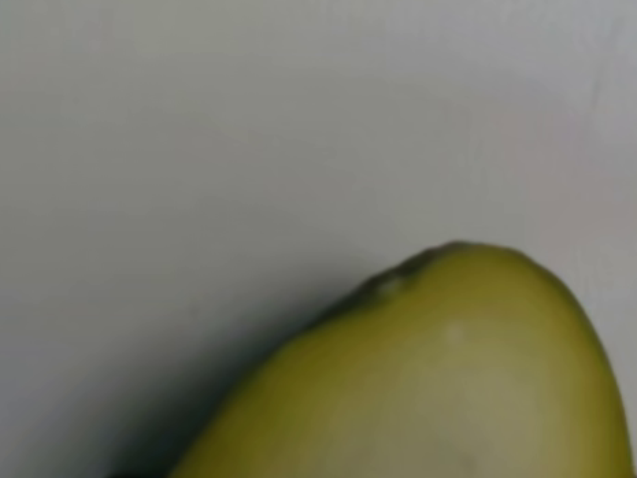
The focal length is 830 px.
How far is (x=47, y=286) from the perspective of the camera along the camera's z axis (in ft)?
0.385

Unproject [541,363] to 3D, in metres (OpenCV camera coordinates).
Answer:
(0.024, 0.013, 0.089)

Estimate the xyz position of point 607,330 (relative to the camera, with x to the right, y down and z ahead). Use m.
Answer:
(0.047, 0.015, 0.133)

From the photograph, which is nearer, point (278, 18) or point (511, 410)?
point (511, 410)

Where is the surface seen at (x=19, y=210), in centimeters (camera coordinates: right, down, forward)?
(-3.9, -0.4, 11.3)

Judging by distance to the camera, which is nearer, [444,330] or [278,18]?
[444,330]

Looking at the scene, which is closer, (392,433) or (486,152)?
(392,433)

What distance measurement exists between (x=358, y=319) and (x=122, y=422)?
0.053m

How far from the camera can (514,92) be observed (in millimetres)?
117

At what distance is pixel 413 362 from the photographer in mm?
87

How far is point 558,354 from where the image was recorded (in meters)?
0.090

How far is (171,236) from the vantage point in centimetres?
11.7

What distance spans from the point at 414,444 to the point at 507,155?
0.165 ft

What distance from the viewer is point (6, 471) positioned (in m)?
0.127

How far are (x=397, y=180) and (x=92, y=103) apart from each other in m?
0.042

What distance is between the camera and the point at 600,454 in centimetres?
9.2

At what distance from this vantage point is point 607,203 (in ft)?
0.407

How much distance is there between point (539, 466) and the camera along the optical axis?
88 mm

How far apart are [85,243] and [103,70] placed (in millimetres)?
24

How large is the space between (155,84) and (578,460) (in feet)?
0.227

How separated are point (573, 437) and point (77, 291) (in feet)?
0.227
